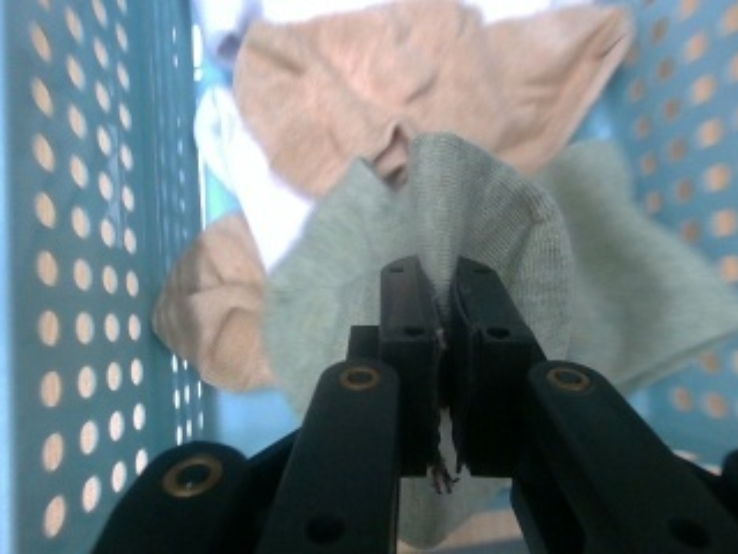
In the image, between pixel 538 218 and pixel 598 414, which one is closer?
pixel 598 414

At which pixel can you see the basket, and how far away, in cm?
(79,231), 14.3 cm

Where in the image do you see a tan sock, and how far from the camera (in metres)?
[404,79], 0.184 metres

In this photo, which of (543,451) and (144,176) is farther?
(144,176)

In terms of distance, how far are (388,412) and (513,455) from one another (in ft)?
0.088

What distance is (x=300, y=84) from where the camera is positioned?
18.4 centimetres

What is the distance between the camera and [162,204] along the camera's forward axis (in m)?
0.195

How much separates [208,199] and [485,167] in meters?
0.118

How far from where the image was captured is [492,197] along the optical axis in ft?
0.426

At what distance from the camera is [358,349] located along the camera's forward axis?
0.088 metres

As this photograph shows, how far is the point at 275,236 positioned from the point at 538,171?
0.324 ft

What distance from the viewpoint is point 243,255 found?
19.0cm

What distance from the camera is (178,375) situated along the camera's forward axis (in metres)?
0.188

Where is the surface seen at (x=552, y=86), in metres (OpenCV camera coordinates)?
(0.075, -0.078, 0.202)

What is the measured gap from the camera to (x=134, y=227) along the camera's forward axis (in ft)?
0.586

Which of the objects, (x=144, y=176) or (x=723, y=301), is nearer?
(x=723, y=301)

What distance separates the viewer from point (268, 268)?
0.585 ft

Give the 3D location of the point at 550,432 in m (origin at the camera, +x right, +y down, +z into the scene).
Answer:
(0.023, 0.020, 0.064)

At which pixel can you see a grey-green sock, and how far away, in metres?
(496, 218), 0.132 metres

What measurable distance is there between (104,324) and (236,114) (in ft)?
0.285
